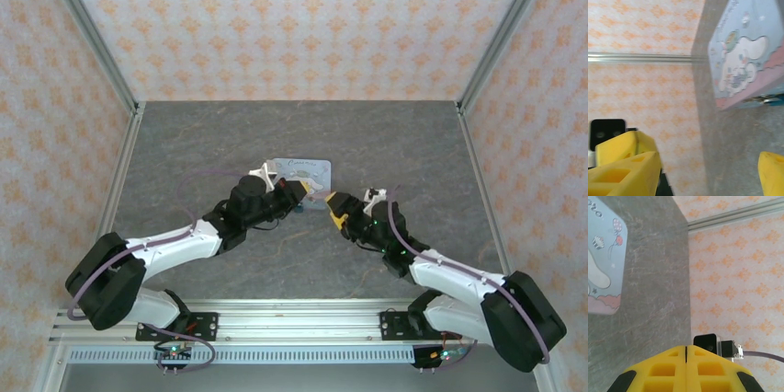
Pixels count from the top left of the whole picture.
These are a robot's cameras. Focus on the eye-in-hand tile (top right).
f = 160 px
The lateral correction needed for the padlock located at column 780, row 100 is to the right.
In the gripper's forward direction, the gap from the tips to the padlock located at column 780, row 100 measures 10.9 cm.
